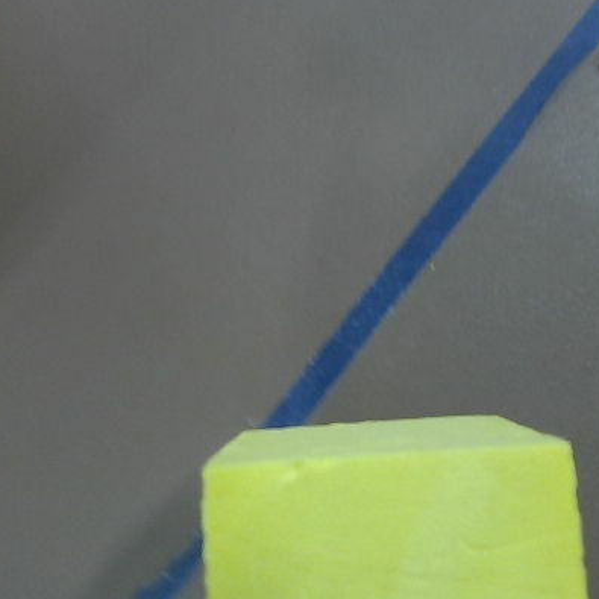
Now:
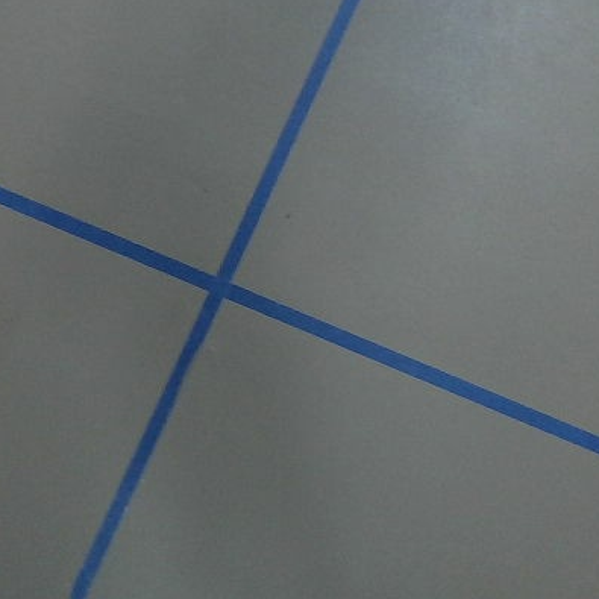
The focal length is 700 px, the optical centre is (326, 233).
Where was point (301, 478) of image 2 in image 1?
out of view
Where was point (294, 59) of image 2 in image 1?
out of view
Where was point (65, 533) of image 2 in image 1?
[261, 367]
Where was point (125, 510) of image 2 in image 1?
[371, 347]
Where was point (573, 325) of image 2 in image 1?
out of view
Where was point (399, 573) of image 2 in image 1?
out of view
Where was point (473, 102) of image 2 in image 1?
out of view
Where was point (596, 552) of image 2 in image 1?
out of view
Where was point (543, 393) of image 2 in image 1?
out of view
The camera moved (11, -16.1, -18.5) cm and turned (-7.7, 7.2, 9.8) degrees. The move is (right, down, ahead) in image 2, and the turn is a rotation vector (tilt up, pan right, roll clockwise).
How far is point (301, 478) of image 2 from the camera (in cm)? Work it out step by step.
Match in image 1: out of view, so can't triangulate
Depth by eye ≈ 42.6 cm
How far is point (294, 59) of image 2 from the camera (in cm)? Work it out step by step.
Match in image 1: out of view, so can't triangulate
Depth by eye ≈ 44.2 cm
